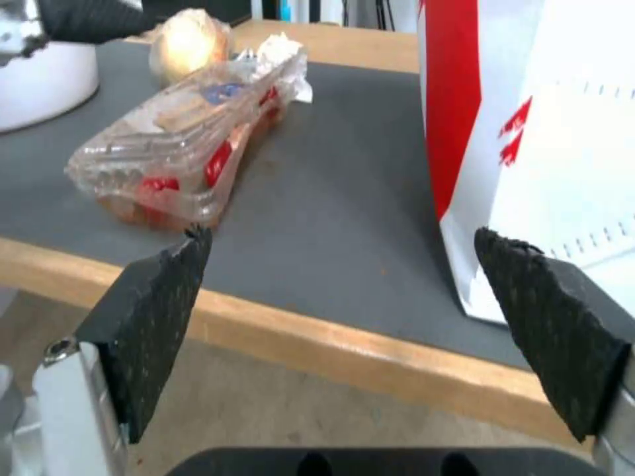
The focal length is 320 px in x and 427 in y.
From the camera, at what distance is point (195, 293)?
11.6 cm

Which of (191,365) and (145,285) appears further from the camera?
(191,365)

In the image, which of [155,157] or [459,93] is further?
[155,157]

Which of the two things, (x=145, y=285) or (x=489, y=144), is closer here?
(x=145, y=285)

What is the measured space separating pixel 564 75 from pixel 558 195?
0.040m

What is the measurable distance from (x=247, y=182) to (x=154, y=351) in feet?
0.642

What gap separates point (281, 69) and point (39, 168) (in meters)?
0.239

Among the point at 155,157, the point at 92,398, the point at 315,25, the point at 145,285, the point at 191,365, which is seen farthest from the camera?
the point at 191,365

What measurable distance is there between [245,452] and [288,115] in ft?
1.140

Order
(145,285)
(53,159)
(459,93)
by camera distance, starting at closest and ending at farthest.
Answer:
(145,285), (459,93), (53,159)

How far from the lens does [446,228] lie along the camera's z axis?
0.629 feet

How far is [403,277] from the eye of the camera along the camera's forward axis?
20.3 cm

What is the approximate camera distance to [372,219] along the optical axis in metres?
0.243

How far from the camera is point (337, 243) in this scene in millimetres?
224

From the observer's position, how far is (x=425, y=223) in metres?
0.240

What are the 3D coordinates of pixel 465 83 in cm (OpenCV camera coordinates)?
(7.5, -5.8, 16.2)

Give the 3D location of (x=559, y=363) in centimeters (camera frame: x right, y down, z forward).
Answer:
(6.4, 2.5, 8.4)

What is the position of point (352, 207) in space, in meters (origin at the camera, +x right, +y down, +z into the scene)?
(0.028, -0.017, 0.253)

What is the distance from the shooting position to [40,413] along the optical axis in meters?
0.063

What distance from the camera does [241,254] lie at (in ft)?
0.707

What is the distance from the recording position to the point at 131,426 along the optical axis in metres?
0.079

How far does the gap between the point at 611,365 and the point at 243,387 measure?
0.985m

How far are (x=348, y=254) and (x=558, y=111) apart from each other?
0.412 feet
